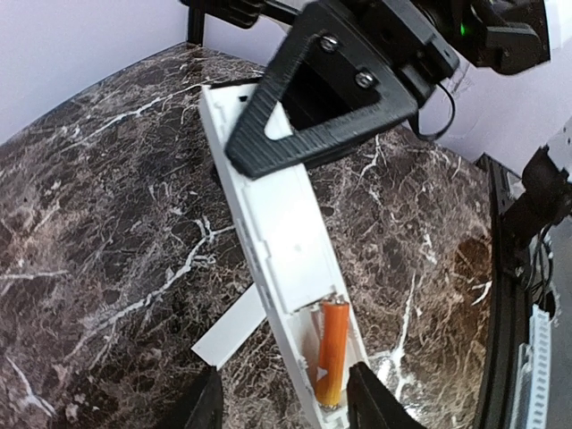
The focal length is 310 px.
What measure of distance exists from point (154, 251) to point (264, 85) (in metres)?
0.224

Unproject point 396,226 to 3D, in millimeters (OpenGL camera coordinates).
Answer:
(144, -13, -358)

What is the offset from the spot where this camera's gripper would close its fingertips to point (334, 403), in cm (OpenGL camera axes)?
(1.9, -1.7, -0.8)

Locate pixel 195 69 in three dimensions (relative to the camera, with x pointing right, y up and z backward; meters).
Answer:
(-0.158, 0.277, -0.521)

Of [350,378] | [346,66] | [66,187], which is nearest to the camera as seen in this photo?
[350,378]

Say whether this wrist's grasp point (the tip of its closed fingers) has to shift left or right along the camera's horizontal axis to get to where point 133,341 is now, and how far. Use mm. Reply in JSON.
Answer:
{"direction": "left", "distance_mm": 124}

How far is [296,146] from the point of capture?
4.21 inches

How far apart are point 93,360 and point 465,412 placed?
0.348m

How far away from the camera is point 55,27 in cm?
34.3

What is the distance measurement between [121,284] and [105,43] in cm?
48.3

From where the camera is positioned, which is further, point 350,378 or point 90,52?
point 90,52

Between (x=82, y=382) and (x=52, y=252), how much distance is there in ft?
0.449

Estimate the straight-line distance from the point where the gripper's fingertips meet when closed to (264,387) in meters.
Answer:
0.156

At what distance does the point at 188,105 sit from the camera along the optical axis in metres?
0.440

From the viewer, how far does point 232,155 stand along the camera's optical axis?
10.1 cm

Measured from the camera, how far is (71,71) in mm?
423

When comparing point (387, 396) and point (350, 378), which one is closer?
point (387, 396)

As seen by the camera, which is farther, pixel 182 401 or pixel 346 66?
pixel 346 66

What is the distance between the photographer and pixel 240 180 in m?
0.107

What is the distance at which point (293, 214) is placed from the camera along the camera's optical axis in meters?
0.110

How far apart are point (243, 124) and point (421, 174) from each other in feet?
1.337

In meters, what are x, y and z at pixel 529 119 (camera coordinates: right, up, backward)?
(0.499, 0.192, -0.447)

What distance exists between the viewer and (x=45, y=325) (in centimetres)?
20.8

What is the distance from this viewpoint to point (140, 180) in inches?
13.05

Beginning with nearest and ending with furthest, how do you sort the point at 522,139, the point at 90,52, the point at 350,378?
1. the point at 350,378
2. the point at 90,52
3. the point at 522,139

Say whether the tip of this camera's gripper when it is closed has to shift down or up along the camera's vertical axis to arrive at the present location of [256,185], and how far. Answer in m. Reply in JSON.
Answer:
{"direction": "up", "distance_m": 0.065}
